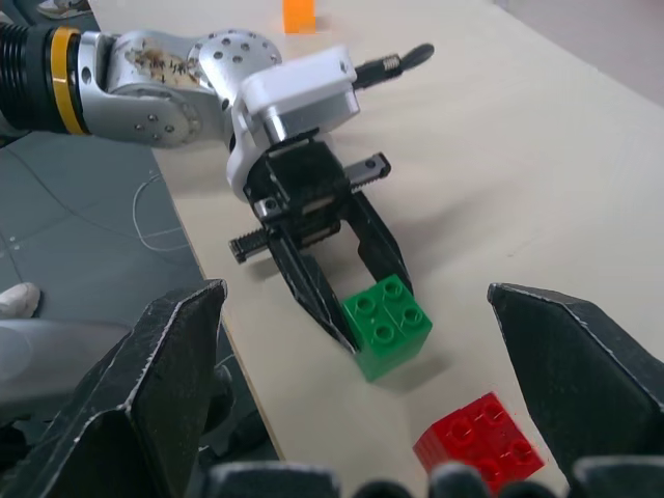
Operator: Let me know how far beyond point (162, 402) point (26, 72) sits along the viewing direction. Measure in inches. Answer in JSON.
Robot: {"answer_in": 6.4}
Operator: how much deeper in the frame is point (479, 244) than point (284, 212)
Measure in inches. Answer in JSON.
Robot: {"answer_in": 2.4}
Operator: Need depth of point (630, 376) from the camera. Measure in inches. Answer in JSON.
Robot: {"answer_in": 2.4}
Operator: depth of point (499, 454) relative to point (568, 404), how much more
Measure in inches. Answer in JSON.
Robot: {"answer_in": 3.1}
